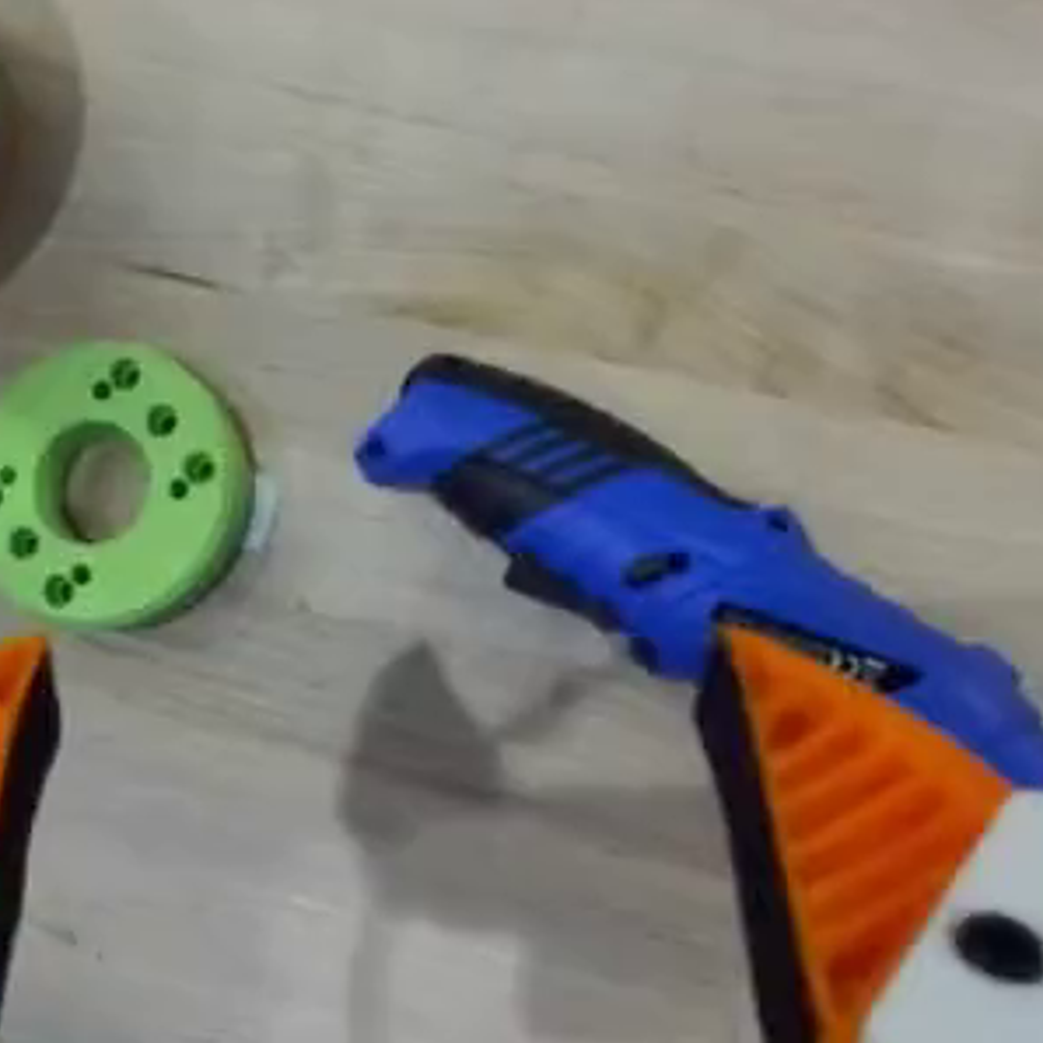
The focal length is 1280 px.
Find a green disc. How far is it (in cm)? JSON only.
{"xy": [96, 393], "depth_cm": 39.7}
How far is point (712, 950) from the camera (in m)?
0.363
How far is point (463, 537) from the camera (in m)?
0.386
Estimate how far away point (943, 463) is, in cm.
36.0
